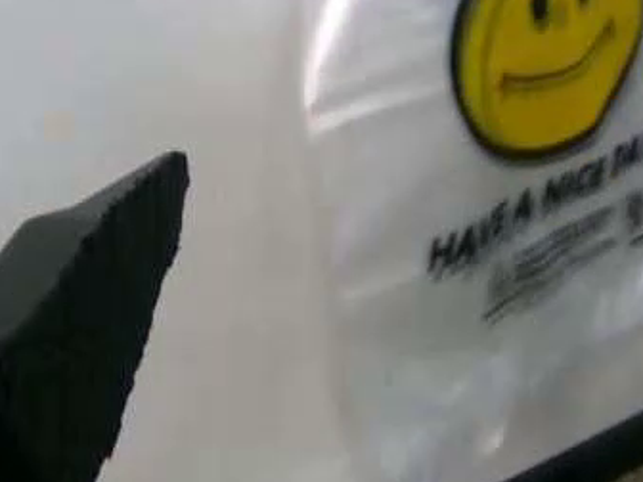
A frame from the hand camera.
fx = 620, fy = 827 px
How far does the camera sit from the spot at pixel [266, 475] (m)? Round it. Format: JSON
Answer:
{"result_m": 0.49}
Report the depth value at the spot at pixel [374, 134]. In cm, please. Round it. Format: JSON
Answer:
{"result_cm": 34}
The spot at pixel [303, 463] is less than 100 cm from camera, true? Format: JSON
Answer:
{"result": true}
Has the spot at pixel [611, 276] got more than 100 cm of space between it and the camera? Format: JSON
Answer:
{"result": false}
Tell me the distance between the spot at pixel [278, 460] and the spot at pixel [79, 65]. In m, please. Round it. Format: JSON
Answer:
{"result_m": 0.26}
